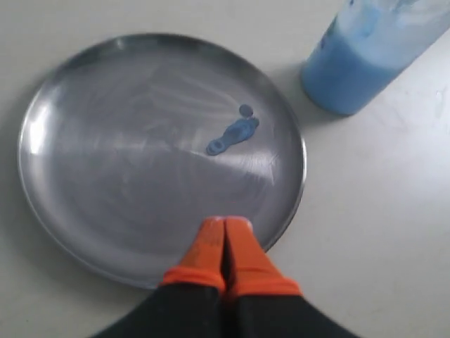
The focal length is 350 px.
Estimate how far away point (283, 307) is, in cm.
7.0
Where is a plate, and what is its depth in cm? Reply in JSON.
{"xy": [141, 148], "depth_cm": 32.9}
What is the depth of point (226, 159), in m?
0.342
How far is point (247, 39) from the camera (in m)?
0.418
